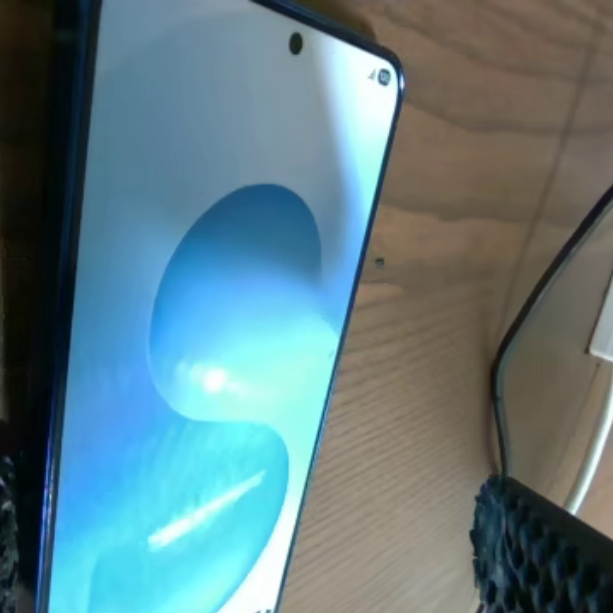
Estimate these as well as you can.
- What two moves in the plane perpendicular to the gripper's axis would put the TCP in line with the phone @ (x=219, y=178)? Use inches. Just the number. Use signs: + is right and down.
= -0.2, -2.0
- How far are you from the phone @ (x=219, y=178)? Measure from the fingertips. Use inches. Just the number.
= 2.2
